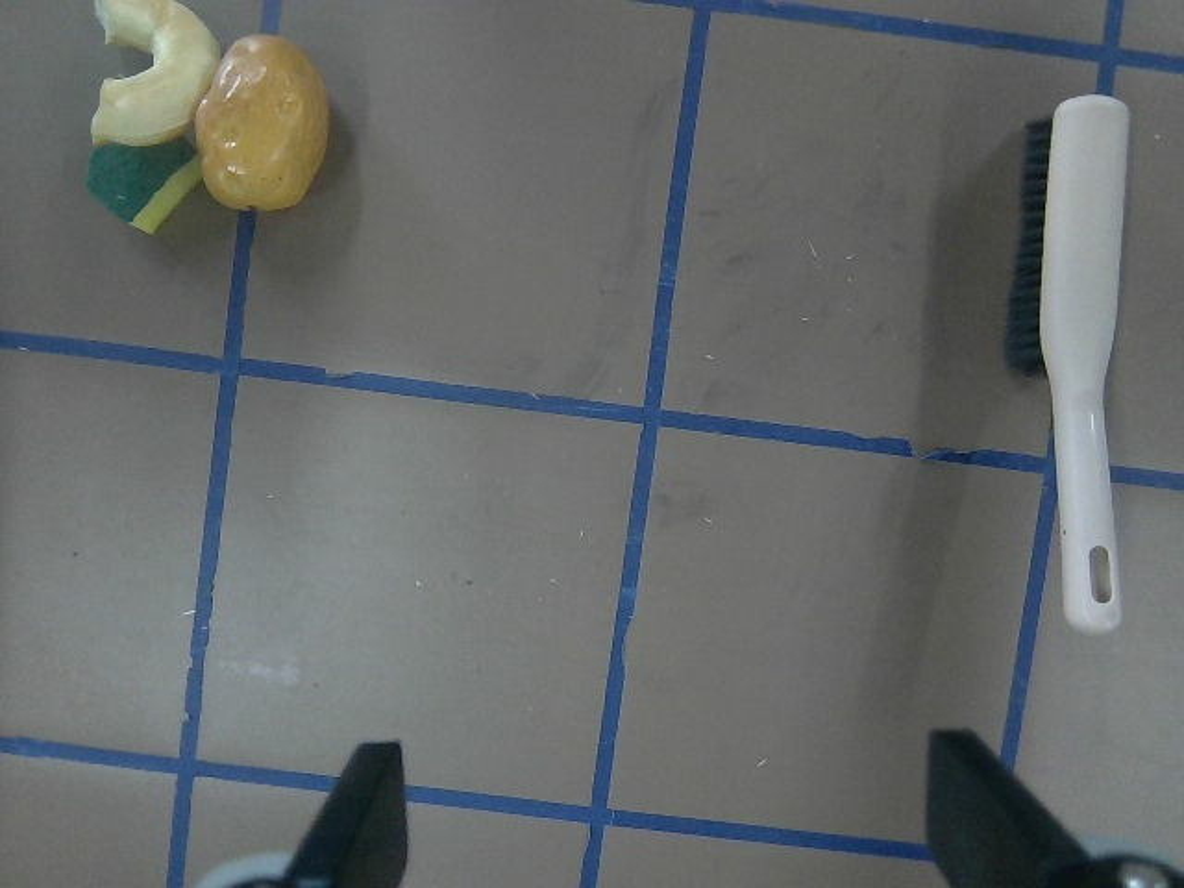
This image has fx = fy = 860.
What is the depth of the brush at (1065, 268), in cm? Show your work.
True size ~ 23.3 cm
Edge pixels: (1061, 546), (1068, 100)
Apparent size = sqrt((1068 - 1061)**2 + (546 - 100)**2) = 446 px
Distance from the camera = focal length * true size / apparent size = 860 * 23.3 / 446 = 44.9 cm
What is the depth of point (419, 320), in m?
0.49
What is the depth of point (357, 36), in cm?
48.6
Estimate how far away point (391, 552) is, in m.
0.50
